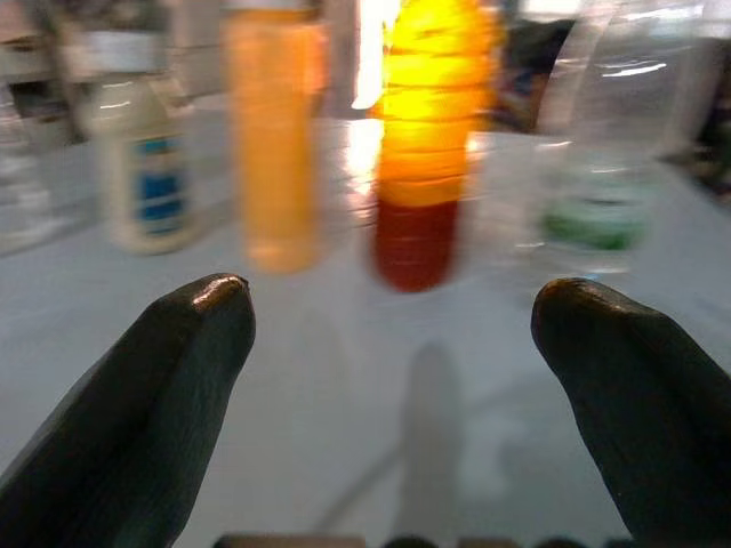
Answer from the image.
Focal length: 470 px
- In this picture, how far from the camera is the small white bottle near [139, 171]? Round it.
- about 32 cm
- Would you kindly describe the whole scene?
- Several bottles stand on a pale tabletop, including a whitish one, orange ones and clear ones, all somewhat blurred. Two dark gripper fingers reach in from the lower left and lower right. Bright light shines from behind the bottles, and the background is cluttered and out of focus.
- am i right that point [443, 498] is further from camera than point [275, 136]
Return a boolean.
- false
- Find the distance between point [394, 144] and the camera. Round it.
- about 27 cm
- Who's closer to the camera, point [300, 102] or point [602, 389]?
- point [602, 389]
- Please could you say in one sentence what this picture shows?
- The picture shows two dark gripper fingers in front of a blurry row of bottles on a pale table.
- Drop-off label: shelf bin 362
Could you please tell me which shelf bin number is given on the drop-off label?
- The label gives shelf bin 362.
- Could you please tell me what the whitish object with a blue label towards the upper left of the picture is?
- A cream-white bottle
